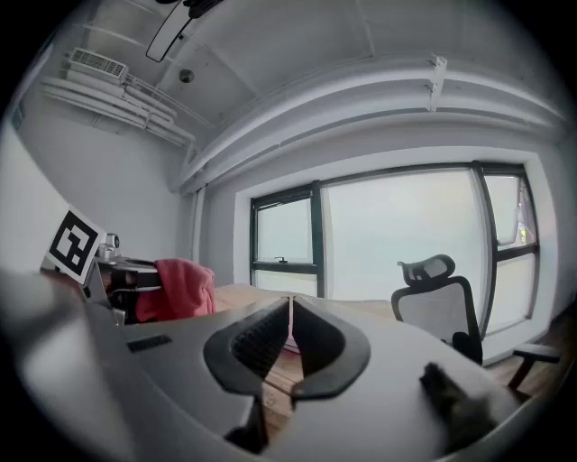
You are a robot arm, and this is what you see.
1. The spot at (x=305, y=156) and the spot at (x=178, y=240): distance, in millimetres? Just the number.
2109
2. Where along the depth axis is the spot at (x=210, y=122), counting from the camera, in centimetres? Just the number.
179.4
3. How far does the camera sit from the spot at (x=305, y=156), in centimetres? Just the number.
117.2
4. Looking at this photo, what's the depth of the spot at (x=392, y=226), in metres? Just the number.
1.067
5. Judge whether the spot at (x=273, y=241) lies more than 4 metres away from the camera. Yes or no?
no
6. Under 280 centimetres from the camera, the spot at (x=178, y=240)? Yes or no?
yes
